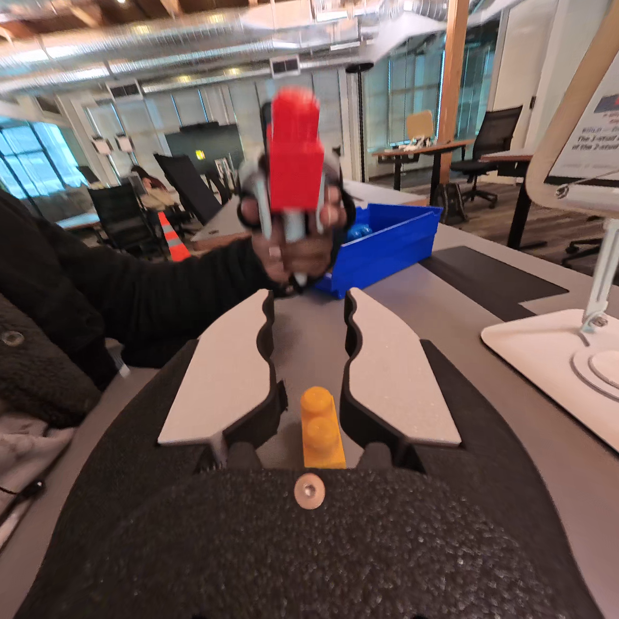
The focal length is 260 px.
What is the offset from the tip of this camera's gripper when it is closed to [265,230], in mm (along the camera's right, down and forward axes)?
(-36, -57, 70)

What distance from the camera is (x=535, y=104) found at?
3.74 metres

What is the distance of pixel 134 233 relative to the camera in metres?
3.13

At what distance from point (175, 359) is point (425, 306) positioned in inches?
15.89

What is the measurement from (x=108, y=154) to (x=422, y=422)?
690.6 centimetres

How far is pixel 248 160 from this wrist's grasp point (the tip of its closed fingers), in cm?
10.7

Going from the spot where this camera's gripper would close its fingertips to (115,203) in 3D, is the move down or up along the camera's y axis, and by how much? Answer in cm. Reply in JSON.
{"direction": "up", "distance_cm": 115.7}

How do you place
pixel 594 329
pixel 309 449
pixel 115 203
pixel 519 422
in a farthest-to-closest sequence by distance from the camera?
pixel 115 203 → pixel 594 329 → pixel 519 422 → pixel 309 449

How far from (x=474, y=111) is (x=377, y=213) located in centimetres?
635.8

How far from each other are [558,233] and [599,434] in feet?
10.10

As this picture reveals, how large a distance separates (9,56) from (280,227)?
22.551 ft

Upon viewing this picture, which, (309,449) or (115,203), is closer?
(309,449)

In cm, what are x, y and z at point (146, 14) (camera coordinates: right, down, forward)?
(-252.2, -454.8, 401.0)

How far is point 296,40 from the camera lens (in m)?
4.50

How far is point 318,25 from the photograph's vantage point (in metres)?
4.26

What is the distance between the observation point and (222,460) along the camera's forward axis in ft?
0.21

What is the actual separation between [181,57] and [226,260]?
6261 mm

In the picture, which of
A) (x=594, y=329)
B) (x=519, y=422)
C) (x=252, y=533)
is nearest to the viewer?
(x=252, y=533)

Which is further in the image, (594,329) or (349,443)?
(594,329)

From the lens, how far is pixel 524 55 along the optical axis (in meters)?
3.84

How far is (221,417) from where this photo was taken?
67 millimetres

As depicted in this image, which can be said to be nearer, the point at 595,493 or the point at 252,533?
the point at 252,533

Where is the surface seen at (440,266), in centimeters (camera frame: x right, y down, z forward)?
(26.7, -8.7, 53.1)

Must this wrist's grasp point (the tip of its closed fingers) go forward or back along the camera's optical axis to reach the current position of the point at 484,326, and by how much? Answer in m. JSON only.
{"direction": "forward", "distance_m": 0.210}

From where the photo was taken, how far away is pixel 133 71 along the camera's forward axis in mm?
4581

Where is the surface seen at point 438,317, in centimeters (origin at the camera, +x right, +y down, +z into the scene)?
(19.3, 1.1, 38.8)

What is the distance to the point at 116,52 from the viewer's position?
416.4 centimetres
